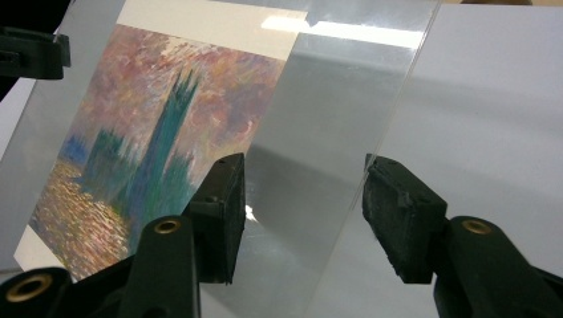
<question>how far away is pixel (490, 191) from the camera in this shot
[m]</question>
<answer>0.162</answer>
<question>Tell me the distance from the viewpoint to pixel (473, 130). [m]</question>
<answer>0.177</answer>
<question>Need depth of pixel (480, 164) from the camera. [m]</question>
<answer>0.168</answer>
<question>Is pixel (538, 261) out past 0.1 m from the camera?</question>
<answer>yes</answer>
